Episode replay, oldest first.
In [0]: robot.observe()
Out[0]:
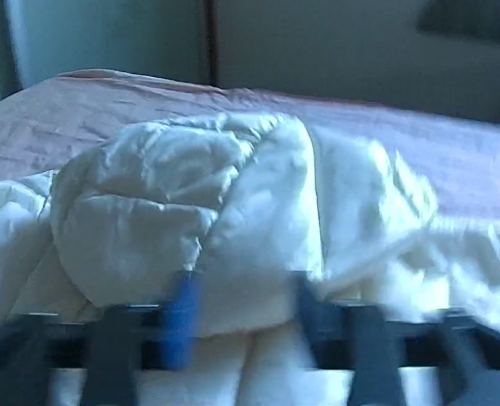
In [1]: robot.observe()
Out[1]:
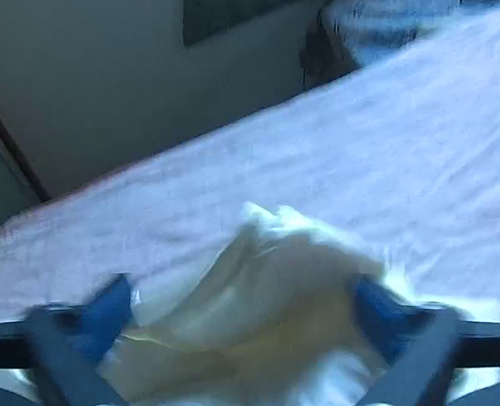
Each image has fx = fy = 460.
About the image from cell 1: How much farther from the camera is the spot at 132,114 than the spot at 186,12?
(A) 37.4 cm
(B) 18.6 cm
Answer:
B
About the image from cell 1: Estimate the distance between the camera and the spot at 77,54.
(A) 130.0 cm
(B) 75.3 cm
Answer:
A
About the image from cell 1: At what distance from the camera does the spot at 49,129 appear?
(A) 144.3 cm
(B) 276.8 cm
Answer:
A
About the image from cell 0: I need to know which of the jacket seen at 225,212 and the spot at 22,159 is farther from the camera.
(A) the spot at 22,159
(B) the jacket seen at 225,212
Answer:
A
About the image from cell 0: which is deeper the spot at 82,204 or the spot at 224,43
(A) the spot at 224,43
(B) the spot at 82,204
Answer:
A
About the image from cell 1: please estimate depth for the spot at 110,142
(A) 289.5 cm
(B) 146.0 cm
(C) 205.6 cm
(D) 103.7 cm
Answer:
B
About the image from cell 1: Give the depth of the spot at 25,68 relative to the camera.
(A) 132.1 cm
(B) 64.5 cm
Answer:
A
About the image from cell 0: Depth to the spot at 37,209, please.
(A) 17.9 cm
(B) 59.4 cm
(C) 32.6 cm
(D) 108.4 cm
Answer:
C
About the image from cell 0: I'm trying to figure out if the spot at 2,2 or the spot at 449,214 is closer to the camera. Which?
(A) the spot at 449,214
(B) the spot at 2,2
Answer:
A
